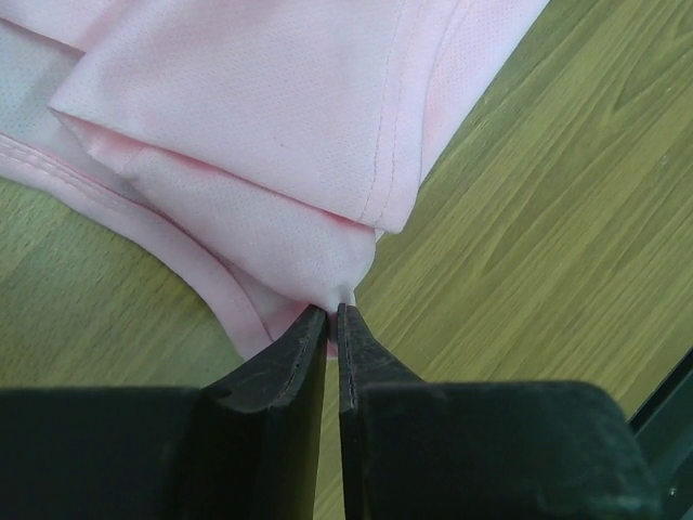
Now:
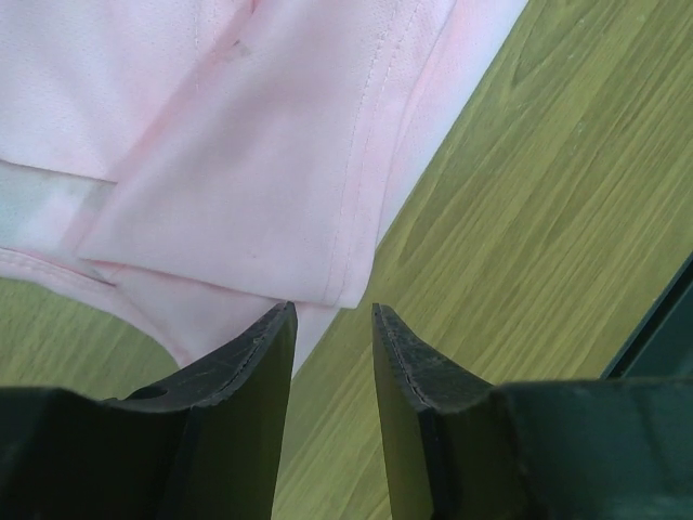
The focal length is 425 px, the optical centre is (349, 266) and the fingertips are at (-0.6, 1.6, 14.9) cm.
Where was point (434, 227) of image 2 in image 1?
[521, 239]
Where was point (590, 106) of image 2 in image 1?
[676, 141]
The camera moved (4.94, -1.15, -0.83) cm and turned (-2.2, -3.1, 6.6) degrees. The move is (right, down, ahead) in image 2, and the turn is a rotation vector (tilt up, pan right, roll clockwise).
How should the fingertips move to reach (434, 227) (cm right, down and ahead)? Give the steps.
In image 1: (521, 239)
Lens distortion: small
With the camera's turn undone = (521, 239) rotated by (2.2, 3.1, -6.6) degrees = (544, 200)
Shift in x = 544 − 434 = 110 px
Pixels from centre = 544 − 349 = 195 px
Depth = (focal length × move right − pixels from centre × move ahead) ÷ shift = (425 × 4.94 − 195 × (-0.83)) ÷ 110 = (2099.5 − (-161.85)) ÷ 110 = 2261.35 ÷ 110 = 20.6 cm
Right of the camera = (x − centre x) × depth ÷ focal length = (434 − 349) × 20.6 ÷ 425 = 4.1 cm
Down from the camera = (y − centre y) × depth ÷ focal length = (227 − 266) × 20.6 ÷ 425 = -1.9 cm
Offset = (right, down, depth) − fingertips = (4.1, -1.9, 20.6) − (-0.6, 1.6, 14.9) = (4.7, -3.5, 5.7) cm
Is that point where the fingertips would close? no
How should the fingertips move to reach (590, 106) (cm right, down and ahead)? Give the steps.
In image 1: (676, 141)
Lens distortion: small
With the camera's turn undone = (676, 141) rotated by (2.2, 3.1, -6.6) degrees = (700, 77)
Shift in x = 700 − 590 = 110 px
Pixels from centre = 700 − 349 = 351 px
Depth = (focal length × move right − pixels from centre × move ahead) ÷ shift = (425 × 4.94 − 351 × (-0.83)) ÷ 110 = (2099.5 − (-291.33)) ÷ 110 = 2390.83 ÷ 110 = 21.7 cm
Right of the camera ≈ 12.5 cm
Down from the camera ≈ -8.2 cm
Offset = (right, down, depth) − fingertips = (12.5, -8.2, 21.7) − (-0.6, 1.6, 14.9) = (13.1, -9.8, 6.8) cm
Is that point where the fingertips would close? no
